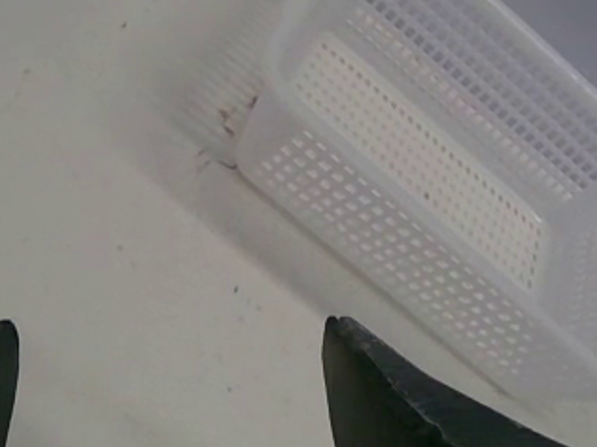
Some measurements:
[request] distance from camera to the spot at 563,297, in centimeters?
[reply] 61.1 cm
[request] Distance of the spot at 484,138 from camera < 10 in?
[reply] No
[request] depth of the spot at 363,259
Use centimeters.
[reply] 49.0 cm
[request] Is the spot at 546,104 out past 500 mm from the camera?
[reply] Yes
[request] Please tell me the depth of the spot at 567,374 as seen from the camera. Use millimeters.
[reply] 468 mm
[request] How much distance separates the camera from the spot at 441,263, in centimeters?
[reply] 44.0 cm
